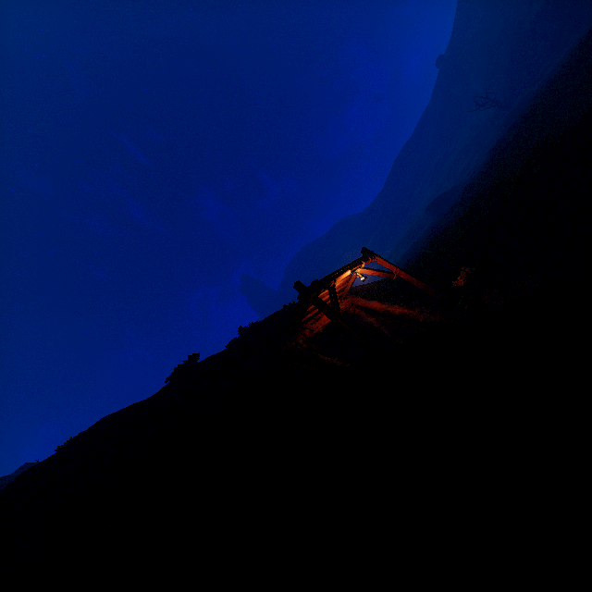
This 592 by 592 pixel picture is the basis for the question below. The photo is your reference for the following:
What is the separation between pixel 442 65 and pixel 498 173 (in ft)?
269

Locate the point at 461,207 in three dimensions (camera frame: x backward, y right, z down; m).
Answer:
(-28.09, 15.67, -8.38)

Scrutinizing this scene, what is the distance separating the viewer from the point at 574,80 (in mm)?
19312

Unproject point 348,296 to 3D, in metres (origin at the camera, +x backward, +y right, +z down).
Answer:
(-13.32, 2.35, 0.02)

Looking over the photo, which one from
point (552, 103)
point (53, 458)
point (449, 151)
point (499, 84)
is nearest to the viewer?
point (53, 458)

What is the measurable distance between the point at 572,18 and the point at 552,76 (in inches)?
520

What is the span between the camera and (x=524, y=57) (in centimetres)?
4484

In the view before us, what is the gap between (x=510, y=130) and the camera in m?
32.3

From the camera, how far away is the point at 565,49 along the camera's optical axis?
36.7 metres

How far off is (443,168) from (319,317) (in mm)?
78719

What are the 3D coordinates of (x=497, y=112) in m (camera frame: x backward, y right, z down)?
(-52.25, 35.51, -32.41)

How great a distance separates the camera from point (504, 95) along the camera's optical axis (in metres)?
51.4

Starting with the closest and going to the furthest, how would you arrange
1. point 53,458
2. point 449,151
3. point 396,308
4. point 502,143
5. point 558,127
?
point 53,458, point 396,308, point 558,127, point 502,143, point 449,151

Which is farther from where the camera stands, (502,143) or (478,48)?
(478,48)

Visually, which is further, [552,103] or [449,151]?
[449,151]

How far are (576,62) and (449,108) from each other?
71.0 metres

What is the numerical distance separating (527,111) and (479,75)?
142ft

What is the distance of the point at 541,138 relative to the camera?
1872cm

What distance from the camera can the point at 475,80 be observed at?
62.2 meters

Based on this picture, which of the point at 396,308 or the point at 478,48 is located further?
the point at 478,48

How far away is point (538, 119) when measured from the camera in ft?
67.3

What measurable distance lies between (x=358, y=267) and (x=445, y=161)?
268ft

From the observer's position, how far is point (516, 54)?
4672cm
